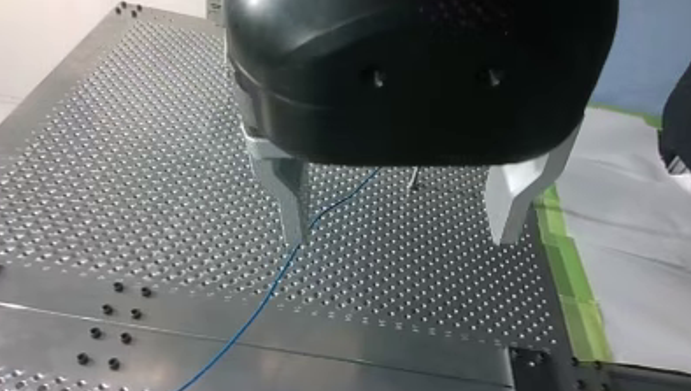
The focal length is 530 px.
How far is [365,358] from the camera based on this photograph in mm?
576

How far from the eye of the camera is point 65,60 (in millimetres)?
901

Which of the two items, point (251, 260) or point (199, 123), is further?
point (199, 123)

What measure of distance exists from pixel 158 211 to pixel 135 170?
0.086m

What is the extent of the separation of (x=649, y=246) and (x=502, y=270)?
0.278 metres

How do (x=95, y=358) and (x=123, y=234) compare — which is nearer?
(x=95, y=358)

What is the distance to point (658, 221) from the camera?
0.869 meters

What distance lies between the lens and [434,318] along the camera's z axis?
632mm

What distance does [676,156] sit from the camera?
1.041 meters

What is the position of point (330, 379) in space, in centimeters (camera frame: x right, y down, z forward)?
(-1.6, 19.2, 55.1)

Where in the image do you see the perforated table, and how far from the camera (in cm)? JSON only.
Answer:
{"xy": [113, 162], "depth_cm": 74.1}

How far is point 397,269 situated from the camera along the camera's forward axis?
68.1 centimetres

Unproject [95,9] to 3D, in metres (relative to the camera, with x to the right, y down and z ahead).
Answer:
(-0.699, -0.520, 1.533)

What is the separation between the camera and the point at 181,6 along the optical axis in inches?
44.87

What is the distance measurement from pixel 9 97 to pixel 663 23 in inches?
78.08

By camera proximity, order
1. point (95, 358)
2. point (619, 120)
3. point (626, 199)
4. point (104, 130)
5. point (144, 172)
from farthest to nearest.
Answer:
point (619, 120)
point (626, 199)
point (104, 130)
point (144, 172)
point (95, 358)

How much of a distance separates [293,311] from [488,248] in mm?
296

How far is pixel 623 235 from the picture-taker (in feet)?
2.690
